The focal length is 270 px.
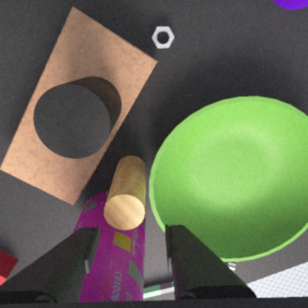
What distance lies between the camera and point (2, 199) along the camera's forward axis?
0.731ft

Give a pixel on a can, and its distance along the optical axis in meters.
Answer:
(113, 257), 0.146 meters

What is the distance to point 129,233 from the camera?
0.173 m

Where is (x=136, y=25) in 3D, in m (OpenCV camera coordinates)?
(-0.012, -0.086, 0.180)

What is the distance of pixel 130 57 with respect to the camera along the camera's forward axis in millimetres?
163

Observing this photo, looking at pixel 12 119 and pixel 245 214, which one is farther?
pixel 245 214

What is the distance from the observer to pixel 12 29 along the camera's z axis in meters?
0.180

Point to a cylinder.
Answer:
(126, 194)

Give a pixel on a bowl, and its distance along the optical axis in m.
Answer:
(242,177), 0.214 m

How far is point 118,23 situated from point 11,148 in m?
0.110

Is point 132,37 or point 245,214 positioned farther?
point 245,214

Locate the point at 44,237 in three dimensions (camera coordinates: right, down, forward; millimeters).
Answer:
(-96, 73, 236)

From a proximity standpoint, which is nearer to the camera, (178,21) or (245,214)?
(178,21)

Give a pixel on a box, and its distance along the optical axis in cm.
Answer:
(67, 64), 16.4 cm

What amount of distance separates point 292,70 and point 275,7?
0.146ft

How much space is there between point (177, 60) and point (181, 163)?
0.247 feet

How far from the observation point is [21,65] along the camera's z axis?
18.8cm

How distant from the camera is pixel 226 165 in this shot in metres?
0.211

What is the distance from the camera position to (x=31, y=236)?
0.772 feet

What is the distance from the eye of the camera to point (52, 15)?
17.8 centimetres

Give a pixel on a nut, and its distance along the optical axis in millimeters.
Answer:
(169, 34), 176 millimeters

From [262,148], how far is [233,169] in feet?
0.087
